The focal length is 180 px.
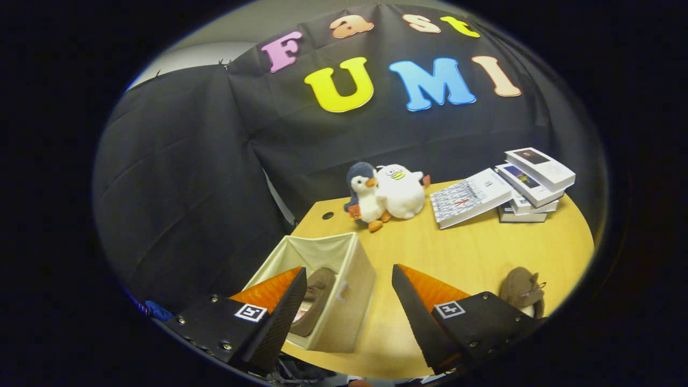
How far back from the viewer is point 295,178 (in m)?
0.976

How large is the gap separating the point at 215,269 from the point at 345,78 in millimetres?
1253

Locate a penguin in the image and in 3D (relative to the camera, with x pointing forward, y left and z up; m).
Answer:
[364, 195], at (0.547, -0.047, 0.016)

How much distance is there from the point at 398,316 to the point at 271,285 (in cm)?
31.7

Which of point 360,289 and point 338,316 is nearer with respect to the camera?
point 338,316

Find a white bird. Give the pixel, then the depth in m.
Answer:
(402,191), 0.520 m

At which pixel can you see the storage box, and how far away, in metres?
[349, 290], 0.257 metres

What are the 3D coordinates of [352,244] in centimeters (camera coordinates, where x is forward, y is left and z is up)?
(30.5, -0.6, -9.1)

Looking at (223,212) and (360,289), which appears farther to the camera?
(223,212)

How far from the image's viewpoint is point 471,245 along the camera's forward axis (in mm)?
359

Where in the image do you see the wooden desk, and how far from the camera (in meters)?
(472, 252), 0.340 meters

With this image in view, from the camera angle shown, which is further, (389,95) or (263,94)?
(263,94)

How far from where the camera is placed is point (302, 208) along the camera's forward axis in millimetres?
1103

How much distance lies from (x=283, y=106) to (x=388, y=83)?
535 mm

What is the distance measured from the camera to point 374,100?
25.95 inches

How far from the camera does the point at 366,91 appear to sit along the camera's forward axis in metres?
0.645

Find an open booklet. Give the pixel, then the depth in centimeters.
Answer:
(468, 198), 43.4 centimeters

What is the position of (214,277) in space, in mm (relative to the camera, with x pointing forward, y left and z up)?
(631, 706, -460)

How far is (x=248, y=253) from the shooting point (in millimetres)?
852

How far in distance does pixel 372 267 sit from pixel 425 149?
63.4 cm

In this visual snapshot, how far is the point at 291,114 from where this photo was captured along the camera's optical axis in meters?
0.770

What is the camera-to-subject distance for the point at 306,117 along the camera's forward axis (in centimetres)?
77.0
